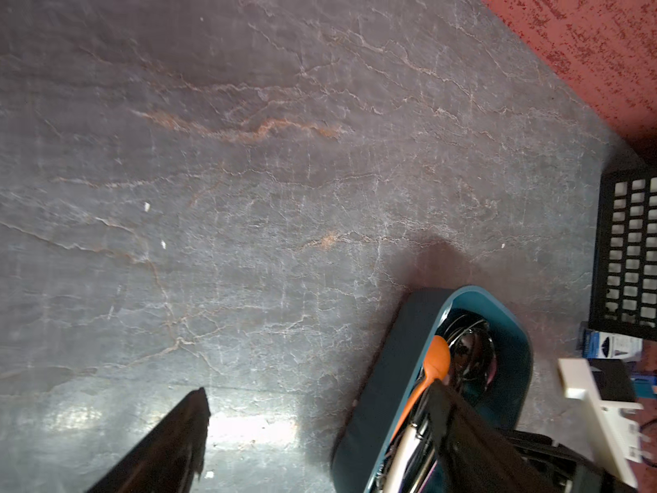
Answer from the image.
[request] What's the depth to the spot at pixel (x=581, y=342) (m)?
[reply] ~0.493 m
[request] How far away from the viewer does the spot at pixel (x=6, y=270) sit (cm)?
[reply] ~17.2 cm
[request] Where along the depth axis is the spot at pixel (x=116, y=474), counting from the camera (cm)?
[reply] ~6.0 cm
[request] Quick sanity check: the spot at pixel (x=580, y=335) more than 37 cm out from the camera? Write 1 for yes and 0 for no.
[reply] 1
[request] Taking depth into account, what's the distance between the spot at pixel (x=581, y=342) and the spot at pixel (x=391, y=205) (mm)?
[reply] ~455 mm
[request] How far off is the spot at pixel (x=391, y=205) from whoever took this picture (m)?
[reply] ~0.309 m
